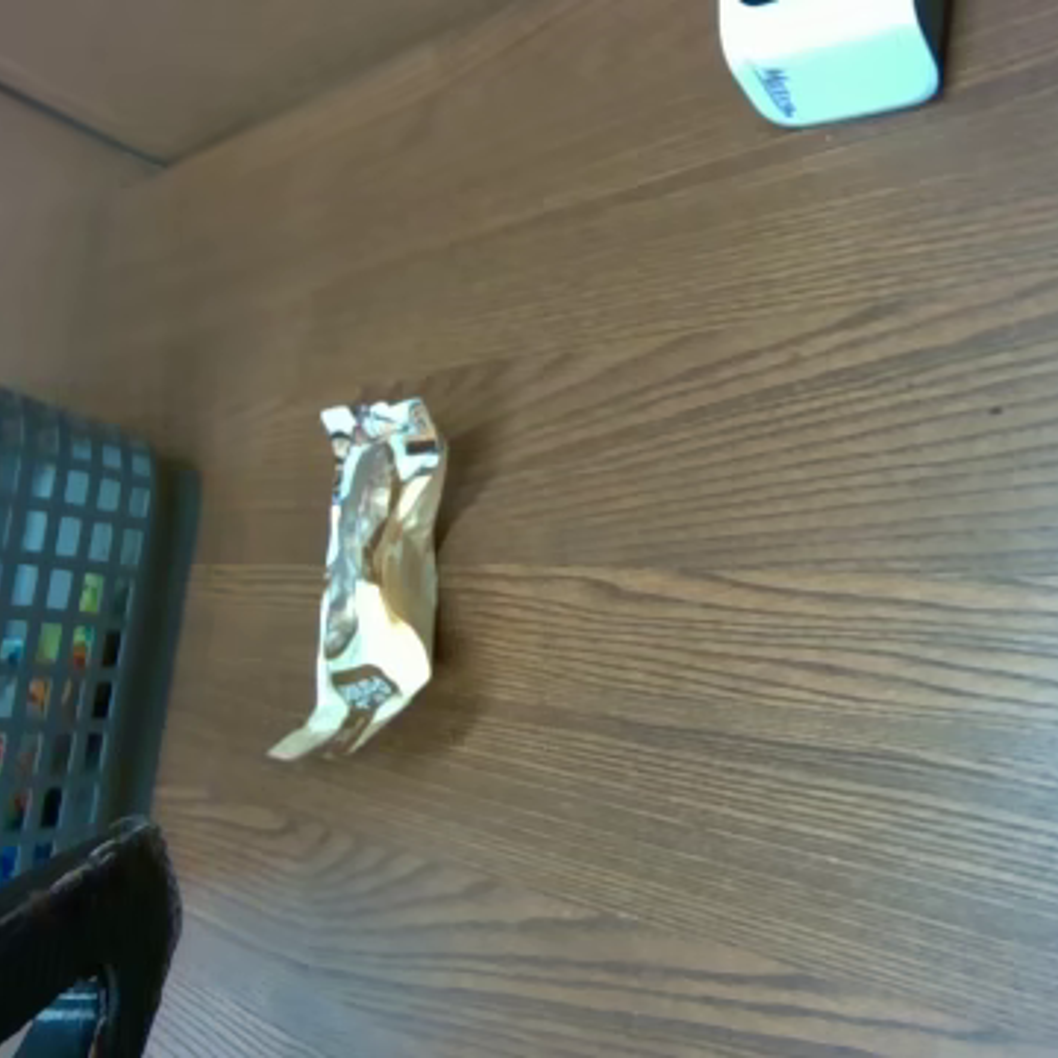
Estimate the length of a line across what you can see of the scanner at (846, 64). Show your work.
Actual span: about 9.3 cm
Endpoints: (727, 64), (941, 64)
Apparent span = 941 - 727 = 214 px
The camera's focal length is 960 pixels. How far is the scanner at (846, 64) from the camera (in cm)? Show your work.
Depth = focal length * actual span / apparent span = 960 * 9.3 / 214 = 41.7 cm
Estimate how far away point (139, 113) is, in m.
0.86
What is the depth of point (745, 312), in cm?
46.2
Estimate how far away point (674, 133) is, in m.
0.51
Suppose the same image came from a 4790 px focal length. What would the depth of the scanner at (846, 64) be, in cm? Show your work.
Depth = focal length * actual span / apparent span = 4790 * 9.3 / 214 = 208.2 cm
